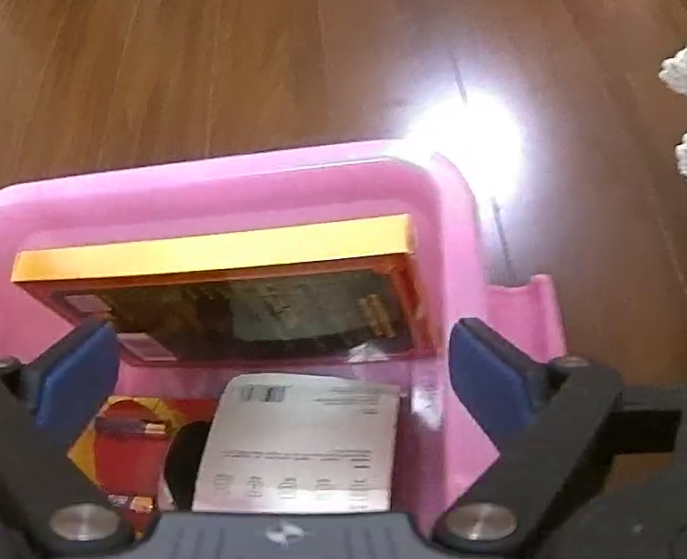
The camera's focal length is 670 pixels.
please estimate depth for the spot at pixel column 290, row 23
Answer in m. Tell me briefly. Somewhere near 0.821 m.
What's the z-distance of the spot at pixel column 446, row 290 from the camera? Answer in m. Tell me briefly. 0.218 m.
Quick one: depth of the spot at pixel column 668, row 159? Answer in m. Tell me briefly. Looks like 0.589 m.
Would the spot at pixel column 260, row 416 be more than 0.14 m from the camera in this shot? yep
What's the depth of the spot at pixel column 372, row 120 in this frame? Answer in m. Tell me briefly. 0.704 m or so.
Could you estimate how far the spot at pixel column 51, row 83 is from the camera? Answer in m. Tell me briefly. The spot at pixel column 51, row 83 sits about 0.893 m away.
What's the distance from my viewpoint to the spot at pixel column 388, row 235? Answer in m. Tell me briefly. It's roughly 0.240 m from the lens.
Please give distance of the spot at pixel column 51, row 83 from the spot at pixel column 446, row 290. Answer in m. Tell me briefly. My estimate is 0.864 m.
